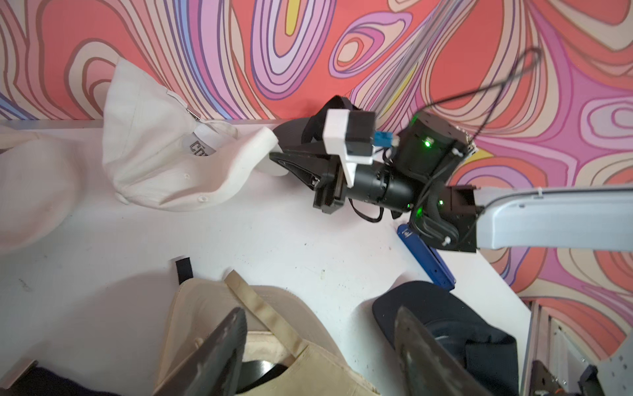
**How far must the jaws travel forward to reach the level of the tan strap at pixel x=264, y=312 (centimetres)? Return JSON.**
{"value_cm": 11.3}

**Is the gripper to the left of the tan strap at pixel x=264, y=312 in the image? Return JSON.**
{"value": false}

